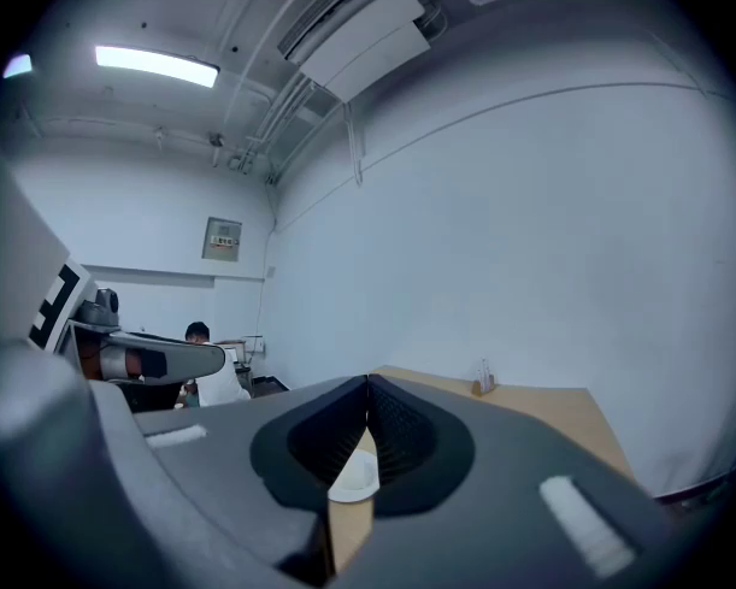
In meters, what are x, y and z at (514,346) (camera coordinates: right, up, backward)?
(0.570, -0.206, -0.583)

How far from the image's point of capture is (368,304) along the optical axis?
42.92 inches

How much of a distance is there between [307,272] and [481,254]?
1336mm

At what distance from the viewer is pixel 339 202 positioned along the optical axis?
1319mm

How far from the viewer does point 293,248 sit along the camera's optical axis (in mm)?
1781

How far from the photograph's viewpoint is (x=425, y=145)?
83.4 cm

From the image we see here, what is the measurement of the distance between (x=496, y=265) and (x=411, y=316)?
45.6 cm

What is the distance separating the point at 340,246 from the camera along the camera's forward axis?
1.285 metres

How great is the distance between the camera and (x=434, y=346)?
0.812 meters

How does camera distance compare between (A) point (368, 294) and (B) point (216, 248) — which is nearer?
(A) point (368, 294)

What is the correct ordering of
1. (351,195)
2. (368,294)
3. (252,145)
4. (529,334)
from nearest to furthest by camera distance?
(529,334)
(368,294)
(351,195)
(252,145)

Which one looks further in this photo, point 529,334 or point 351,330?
point 351,330

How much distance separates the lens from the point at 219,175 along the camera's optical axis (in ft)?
5.431

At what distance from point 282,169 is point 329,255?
5.434 feet

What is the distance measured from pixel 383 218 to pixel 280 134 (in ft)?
5.575

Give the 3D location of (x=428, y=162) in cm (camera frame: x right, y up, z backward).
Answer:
(32.5, 72.1, -83.2)

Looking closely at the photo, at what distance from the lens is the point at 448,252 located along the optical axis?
77.7cm

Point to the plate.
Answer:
(353,476)
